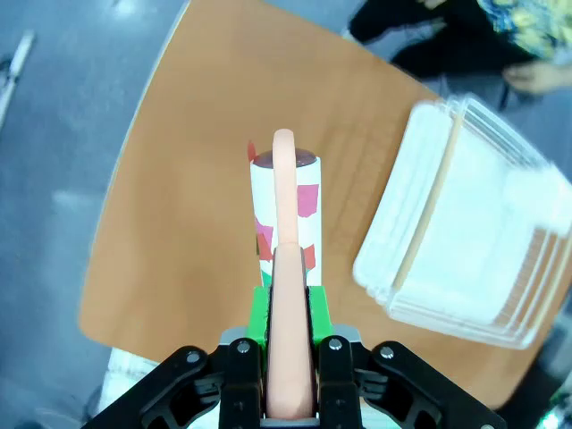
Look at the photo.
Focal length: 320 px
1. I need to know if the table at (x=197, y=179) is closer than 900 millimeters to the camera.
yep
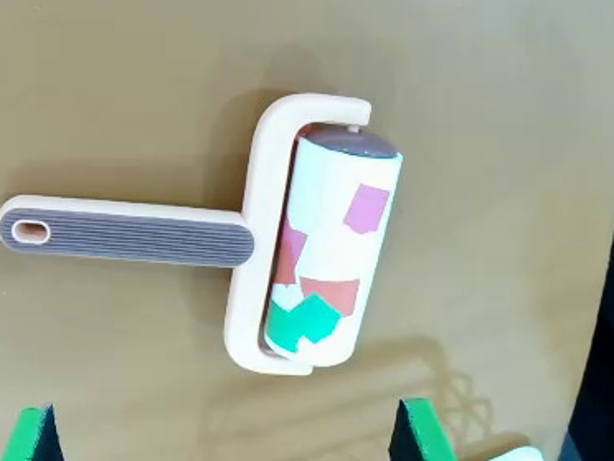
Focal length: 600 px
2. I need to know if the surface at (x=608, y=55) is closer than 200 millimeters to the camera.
nope
